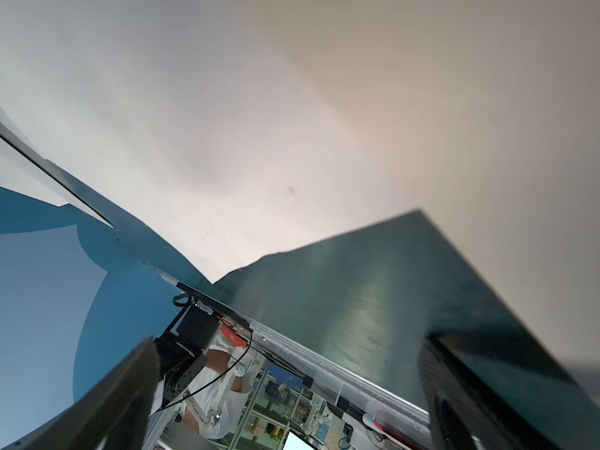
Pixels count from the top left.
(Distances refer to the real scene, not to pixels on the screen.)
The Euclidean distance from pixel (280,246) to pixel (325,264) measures 1.6 cm.
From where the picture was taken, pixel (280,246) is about 9.7 cm away.
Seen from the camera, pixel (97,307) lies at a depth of 67.8 cm.
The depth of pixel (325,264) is 9.1 cm.
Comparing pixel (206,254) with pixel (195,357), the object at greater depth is pixel (195,357).
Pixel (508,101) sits 3.1 cm from the camera.
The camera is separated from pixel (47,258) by 59.4 cm.
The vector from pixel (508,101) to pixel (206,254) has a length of 16.6 cm.
